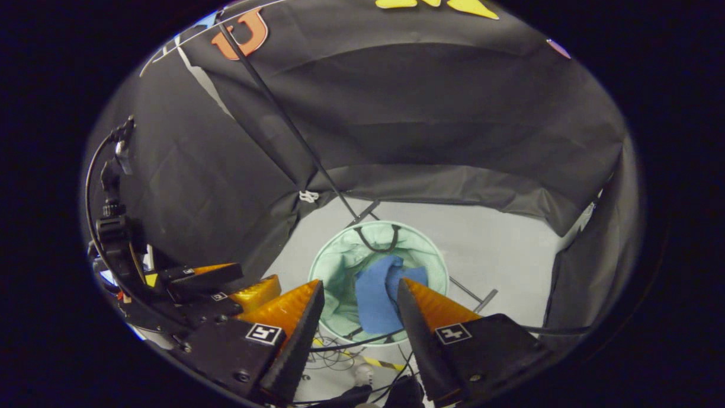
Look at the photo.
Is the spot at pixel (381,175) nearer the camera than the spot at pixel (395,114), or is it the reverse?
(1) the spot at pixel (381,175)
(2) the spot at pixel (395,114)
(2)
Tell me the distance from the viewpoint to the spot at pixel (426,228).
(1) 755.4 cm
(2) 350.7 cm
(3) 162.8 cm
(4) 75.6 cm
(4)
Tell me how far into the scene the spot at pixel (468,162) sits, measured from the camera.
(1) 64.9 cm
(2) 126.8 cm
(1)
Quick one: depth of the spot at pixel (312,96)?
(1) 164.1 cm
(2) 88.5 cm
(3) 304.5 cm
(4) 47.7 cm
(4)
Has the spot at pixel (298,156) got more than 50 cm of space between it and the camera?
(1) No
(2) Yes
(2)
need distance the spot at pixel (426,228) to the spot at pixel (468,162)
(1) 35.5 cm
(2) 24.9 cm
(1)
Checking: how far is the spot at pixel (312,96) from the spot at pixel (381,175)?
(1) 144.9 cm
(2) 45.9 cm
(3) 81.6 cm
(2)
